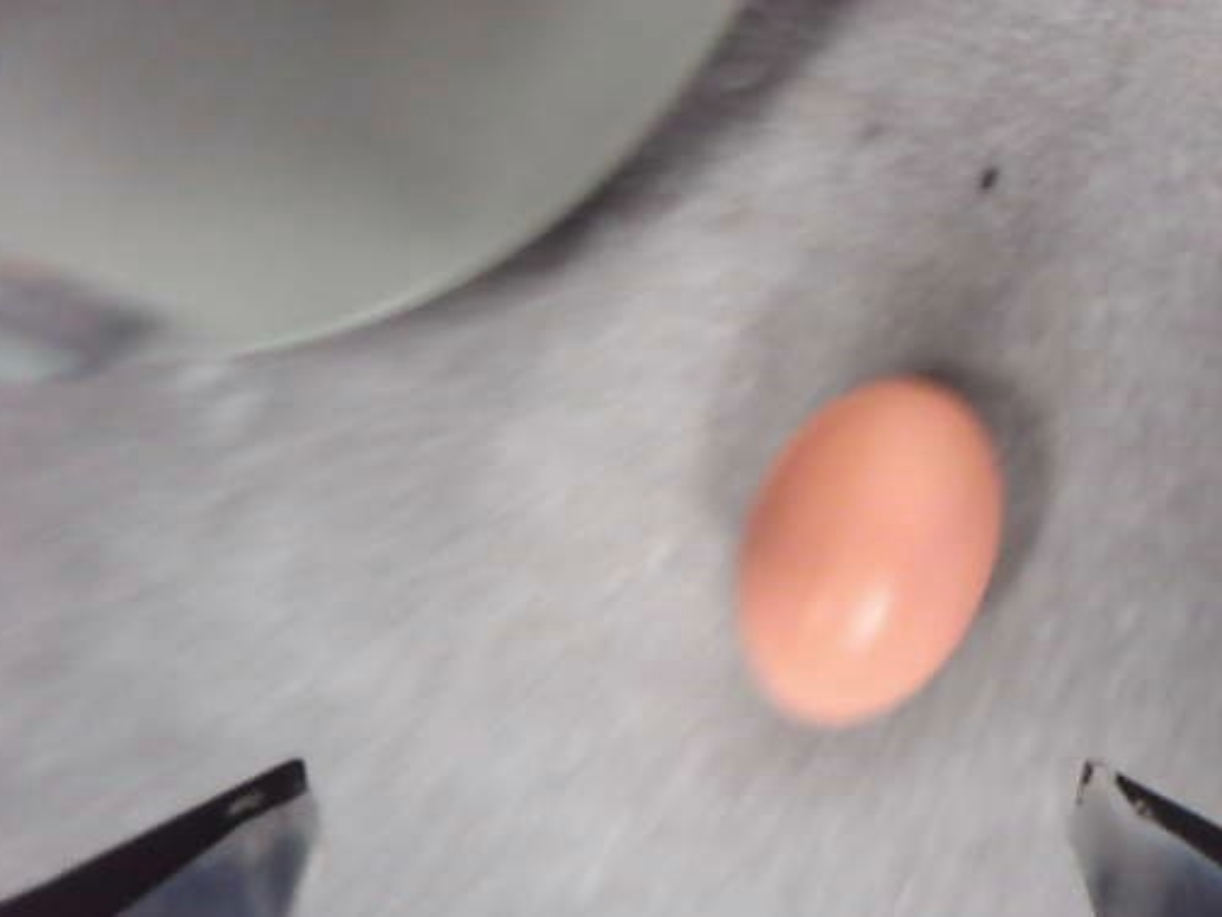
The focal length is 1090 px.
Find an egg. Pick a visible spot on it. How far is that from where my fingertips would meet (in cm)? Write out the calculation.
Where the fingertips would meet: pixel (699, 790), depth ≈ 13.4 cm
Egg: pixel (874, 549), depth ≈ 17.7 cm
Ahead = object depth - fingertip depth = 17.7 - 13.4 = 4.3 cm
Right of the fingertips ≈ 2.8 cm
Down from the fingertips ≈ -3.1 cm
Distance = √(ahead² + right² + down²) = √(4.3² + 2.8² + (-3.1)²) = 6.0 cm
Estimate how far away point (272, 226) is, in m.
0.154
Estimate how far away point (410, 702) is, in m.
0.231
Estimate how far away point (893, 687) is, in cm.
18.5
